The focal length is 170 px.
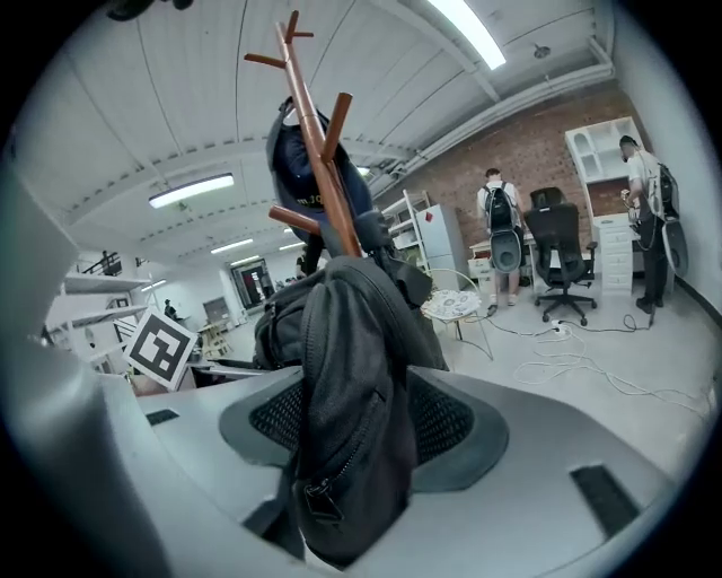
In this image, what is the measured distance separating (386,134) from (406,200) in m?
1.182

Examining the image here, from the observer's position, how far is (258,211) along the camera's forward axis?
328.3 centimetres

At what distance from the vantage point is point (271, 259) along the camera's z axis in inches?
181.84

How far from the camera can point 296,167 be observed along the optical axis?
0.773 feet

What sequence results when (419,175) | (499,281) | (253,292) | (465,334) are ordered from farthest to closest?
1. (253,292)
2. (419,175)
3. (499,281)
4. (465,334)

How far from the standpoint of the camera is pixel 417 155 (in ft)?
8.288

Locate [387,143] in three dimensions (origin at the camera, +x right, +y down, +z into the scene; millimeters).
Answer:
(460, -2493, 2448)

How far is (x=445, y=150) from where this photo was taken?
2.334 metres

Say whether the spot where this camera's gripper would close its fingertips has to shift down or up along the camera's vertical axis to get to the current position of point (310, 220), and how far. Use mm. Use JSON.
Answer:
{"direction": "up", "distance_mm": 139}

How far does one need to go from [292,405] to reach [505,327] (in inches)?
77.18

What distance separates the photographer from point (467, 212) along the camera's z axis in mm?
2559

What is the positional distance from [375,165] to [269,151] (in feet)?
12.420

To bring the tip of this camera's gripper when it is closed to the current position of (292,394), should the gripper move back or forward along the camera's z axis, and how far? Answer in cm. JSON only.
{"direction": "back", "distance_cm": 3.3}

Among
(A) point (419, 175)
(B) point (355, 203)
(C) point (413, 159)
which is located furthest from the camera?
(A) point (419, 175)

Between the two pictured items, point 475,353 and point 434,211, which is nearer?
point 475,353

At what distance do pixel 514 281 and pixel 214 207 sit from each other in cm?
509.5

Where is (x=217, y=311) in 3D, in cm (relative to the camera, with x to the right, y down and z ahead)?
(-453.3, 77.5, 439.2)

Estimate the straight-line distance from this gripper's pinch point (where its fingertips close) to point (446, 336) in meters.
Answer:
1.795

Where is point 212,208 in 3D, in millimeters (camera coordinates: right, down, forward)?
(-2950, -1554, 2564)

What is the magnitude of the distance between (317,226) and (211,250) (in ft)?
19.124

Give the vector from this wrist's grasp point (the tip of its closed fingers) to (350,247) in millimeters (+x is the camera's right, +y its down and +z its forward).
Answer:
(-7, -103, 110)

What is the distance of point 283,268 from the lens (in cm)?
477.3

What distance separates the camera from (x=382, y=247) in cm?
19.7

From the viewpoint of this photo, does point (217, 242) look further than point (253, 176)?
Yes

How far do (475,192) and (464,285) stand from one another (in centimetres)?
159.0

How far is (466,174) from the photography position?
230.9cm

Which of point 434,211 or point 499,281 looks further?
point 434,211
